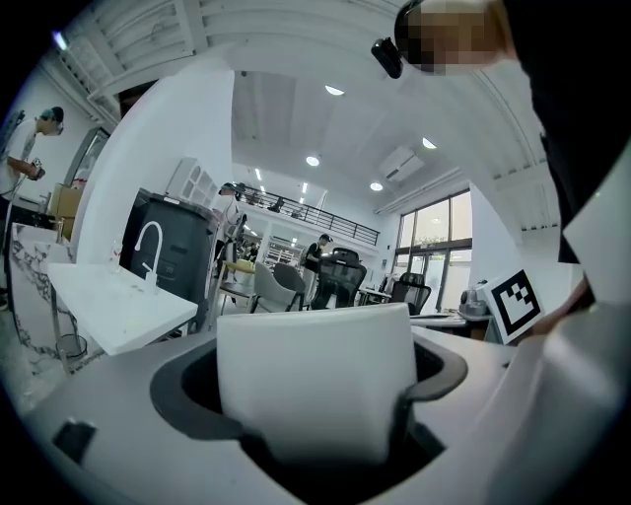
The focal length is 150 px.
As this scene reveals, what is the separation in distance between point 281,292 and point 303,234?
5.46m

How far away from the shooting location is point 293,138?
4.98 meters

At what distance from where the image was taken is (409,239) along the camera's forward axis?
5355 millimetres

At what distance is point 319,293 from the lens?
166.0cm

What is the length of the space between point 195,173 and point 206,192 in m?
0.53

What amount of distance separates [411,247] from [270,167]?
22.923ft

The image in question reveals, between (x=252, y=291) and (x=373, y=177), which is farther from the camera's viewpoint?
(x=373, y=177)

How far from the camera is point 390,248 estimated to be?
19.847ft

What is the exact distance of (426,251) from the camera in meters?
4.40

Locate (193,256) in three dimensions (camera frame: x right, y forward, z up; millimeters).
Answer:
(-894, 901, -17)

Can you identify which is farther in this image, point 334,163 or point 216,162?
point 334,163

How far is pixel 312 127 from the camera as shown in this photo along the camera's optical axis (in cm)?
436.1

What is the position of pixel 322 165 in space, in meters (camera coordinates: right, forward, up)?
(0.245, 5.845, 3.846)

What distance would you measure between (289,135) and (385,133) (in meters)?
3.57

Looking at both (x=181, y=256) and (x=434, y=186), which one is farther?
(x=434, y=186)

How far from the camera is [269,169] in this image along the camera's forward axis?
627.7cm

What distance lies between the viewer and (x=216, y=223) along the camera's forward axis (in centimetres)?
112.2

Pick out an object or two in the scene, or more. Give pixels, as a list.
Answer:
- cup [315, 381]
